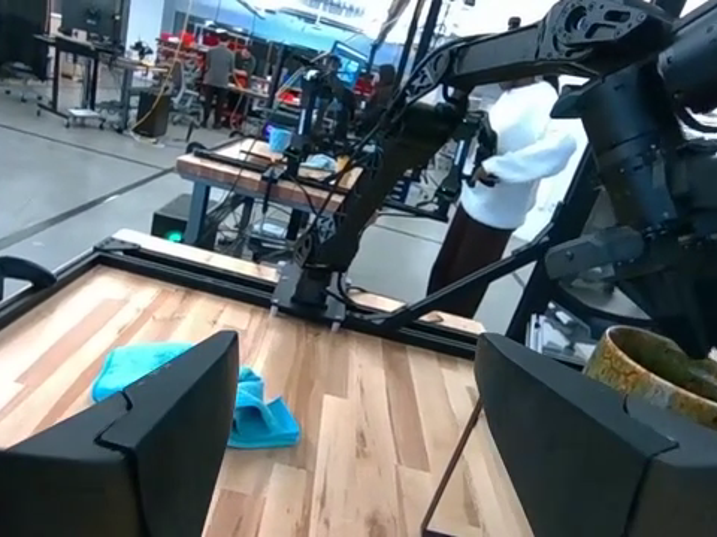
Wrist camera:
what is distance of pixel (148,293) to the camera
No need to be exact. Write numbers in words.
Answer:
seventy-six centimetres
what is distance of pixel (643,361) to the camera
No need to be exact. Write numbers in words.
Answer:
thirty-eight centimetres
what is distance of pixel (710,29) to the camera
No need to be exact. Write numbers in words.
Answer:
thirty-four centimetres
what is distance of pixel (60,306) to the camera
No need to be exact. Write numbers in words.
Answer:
sixty-five centimetres
